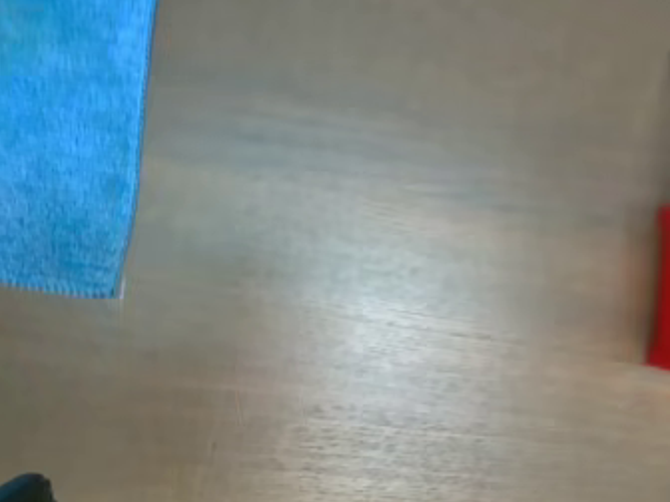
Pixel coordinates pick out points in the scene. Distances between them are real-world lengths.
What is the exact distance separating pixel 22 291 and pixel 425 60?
211 mm

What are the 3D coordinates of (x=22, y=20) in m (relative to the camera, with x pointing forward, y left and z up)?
(0.282, 0.134, 0.099)

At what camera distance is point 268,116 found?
300mm

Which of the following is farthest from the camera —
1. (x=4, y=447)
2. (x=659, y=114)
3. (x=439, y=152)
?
(x=659, y=114)

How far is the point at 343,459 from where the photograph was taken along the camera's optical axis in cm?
29.7

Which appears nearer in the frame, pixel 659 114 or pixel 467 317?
pixel 467 317

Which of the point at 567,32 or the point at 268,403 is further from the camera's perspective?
the point at 567,32

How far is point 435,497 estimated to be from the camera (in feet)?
0.99

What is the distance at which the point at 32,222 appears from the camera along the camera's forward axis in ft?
0.92

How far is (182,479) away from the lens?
0.28 meters

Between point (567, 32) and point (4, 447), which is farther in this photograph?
point (567, 32)

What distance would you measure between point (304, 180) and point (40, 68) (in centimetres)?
12.3

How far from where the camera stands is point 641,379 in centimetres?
32.3

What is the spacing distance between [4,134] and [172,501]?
175 millimetres

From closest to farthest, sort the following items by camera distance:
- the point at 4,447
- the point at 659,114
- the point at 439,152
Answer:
the point at 4,447 < the point at 439,152 < the point at 659,114

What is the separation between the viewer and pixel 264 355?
0.964ft

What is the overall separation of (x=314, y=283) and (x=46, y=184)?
12.4cm

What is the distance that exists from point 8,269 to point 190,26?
0.436 ft

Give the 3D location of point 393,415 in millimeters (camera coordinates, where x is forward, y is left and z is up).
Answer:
(302, -28, -78)

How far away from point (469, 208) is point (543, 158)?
0.05m

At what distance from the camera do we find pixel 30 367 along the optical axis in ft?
0.91

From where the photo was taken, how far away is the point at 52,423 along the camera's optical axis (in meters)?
0.28

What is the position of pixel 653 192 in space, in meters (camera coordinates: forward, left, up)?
(0.330, -0.164, 0.030)
